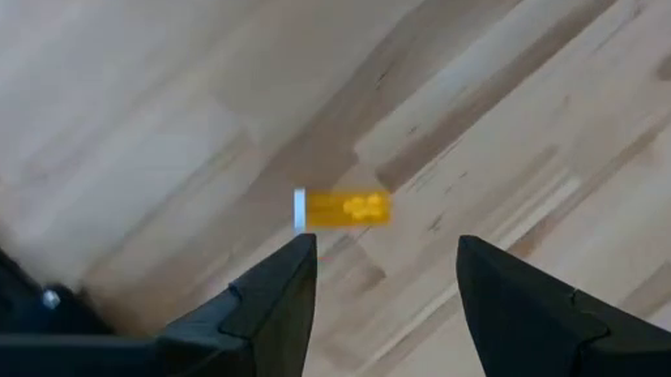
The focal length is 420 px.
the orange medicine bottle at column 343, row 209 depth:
29.4 cm
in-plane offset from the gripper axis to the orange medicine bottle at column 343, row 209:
left: 1.9 cm; down: 6.3 cm
